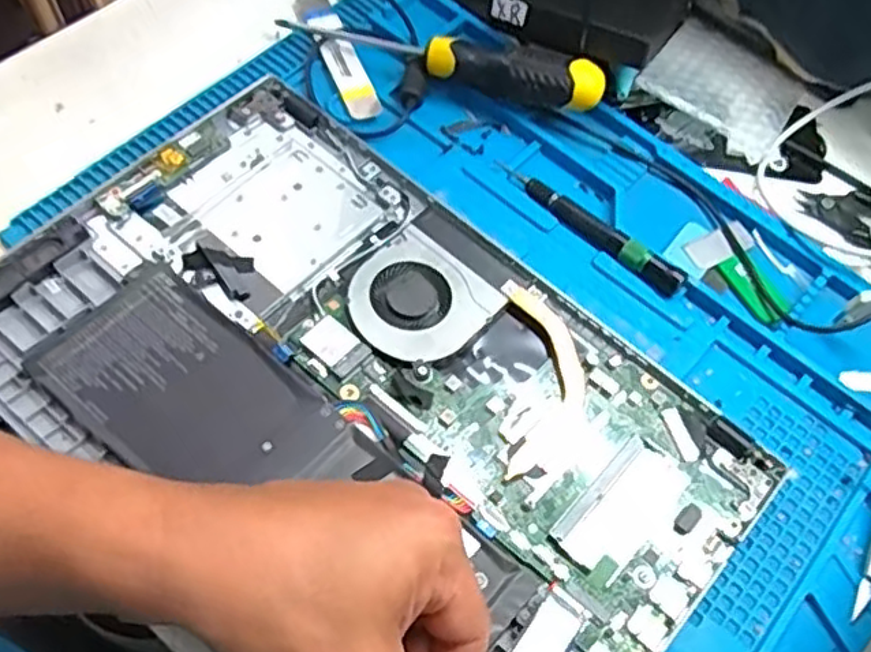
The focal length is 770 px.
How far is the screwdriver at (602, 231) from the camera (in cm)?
43.8
